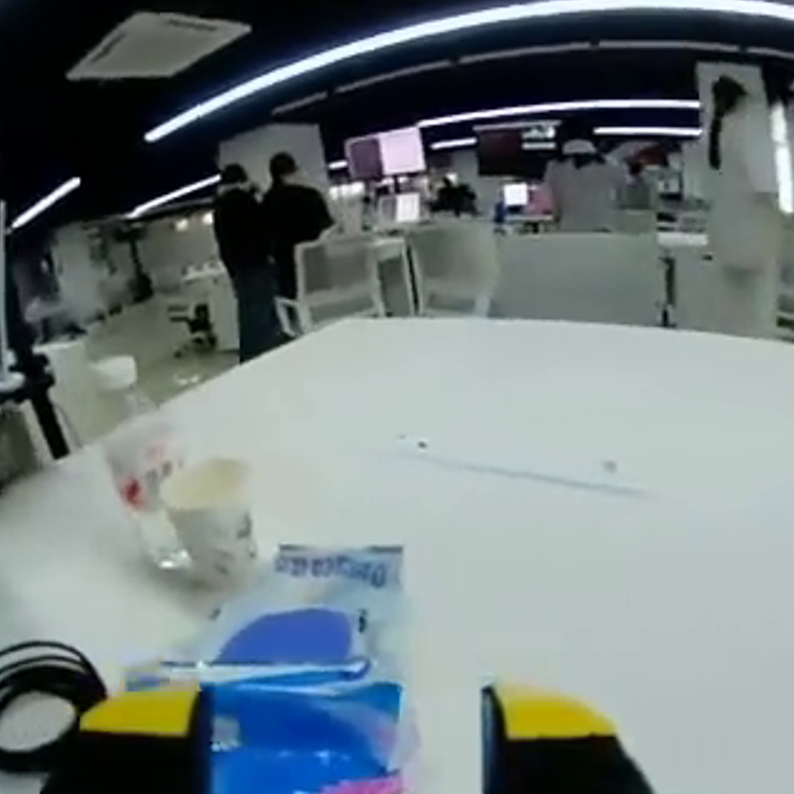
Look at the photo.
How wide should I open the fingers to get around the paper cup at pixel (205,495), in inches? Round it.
2 in
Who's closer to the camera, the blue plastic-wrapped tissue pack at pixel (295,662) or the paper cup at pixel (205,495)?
the blue plastic-wrapped tissue pack
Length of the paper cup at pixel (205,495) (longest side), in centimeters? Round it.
9 cm
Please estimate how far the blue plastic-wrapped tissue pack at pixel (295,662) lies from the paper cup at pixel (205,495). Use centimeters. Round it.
14 cm
